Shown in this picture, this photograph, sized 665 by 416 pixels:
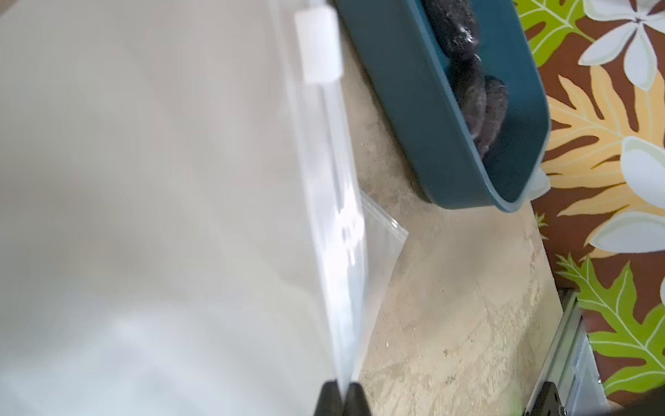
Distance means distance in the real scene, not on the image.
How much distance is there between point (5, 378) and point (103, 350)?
30mm

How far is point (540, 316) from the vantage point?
49.9 cm

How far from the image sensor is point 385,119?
13.04 inches

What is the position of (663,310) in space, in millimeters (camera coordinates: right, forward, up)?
(486, 532, -140)

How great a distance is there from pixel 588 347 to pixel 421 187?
496 millimetres

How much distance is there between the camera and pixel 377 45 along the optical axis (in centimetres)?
29.1

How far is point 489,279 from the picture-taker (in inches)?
16.30

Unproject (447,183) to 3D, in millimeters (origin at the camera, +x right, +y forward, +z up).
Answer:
(98, 312, 20)

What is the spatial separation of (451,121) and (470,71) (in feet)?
0.563

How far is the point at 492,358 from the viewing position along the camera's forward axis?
39.0cm

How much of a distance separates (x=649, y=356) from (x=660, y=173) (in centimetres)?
27.0

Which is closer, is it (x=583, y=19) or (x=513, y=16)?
(x=513, y=16)

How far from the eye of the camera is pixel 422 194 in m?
0.351

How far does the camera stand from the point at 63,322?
15.4cm

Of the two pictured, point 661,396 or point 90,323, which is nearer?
point 661,396

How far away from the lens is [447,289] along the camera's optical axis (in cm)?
35.2

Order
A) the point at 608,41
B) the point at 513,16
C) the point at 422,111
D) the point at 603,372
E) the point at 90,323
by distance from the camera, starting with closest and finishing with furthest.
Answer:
the point at 90,323, the point at 422,111, the point at 513,16, the point at 608,41, the point at 603,372
